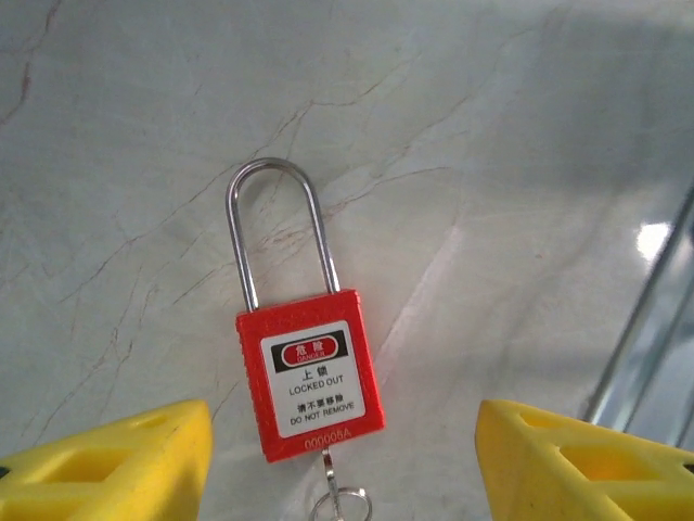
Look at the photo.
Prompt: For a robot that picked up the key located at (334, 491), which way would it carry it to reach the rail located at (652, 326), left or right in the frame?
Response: right

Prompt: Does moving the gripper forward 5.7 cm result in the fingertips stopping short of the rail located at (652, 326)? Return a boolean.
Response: true

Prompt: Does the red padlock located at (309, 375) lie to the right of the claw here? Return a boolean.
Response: false

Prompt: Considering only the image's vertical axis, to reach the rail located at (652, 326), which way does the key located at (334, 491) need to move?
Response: up

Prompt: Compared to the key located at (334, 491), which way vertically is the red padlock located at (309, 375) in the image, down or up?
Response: up

